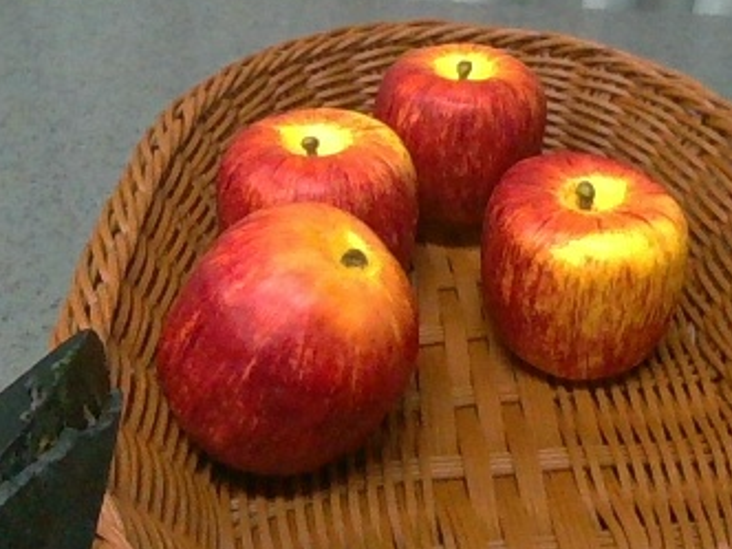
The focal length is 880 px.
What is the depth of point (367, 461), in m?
0.265
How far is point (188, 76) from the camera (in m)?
0.526
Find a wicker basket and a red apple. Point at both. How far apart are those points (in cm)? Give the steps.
Wicker basket: at (660, 519), depth ≈ 25.0 cm
Red apple: at (342, 157), depth ≈ 29.6 cm
Difference across the image ≈ 13.9 cm
Depth difference = 29.6 - 25.0 = 4.6 cm
Straight-line distance = √(difference across the image² + depth difference²) = √(13.9² + 4.6²) = 14.6 cm
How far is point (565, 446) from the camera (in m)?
0.274
